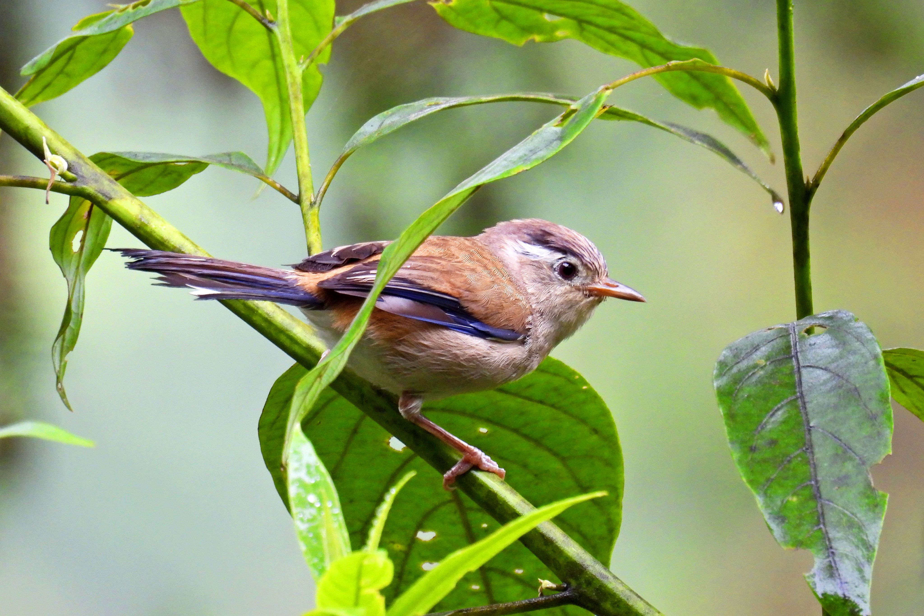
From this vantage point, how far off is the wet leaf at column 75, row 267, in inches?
around 12.0 inches
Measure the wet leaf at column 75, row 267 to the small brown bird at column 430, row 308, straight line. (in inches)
around 3.7 inches
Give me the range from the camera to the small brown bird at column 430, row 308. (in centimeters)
around 34.2 centimeters
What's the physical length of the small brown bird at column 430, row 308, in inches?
around 5.6 inches
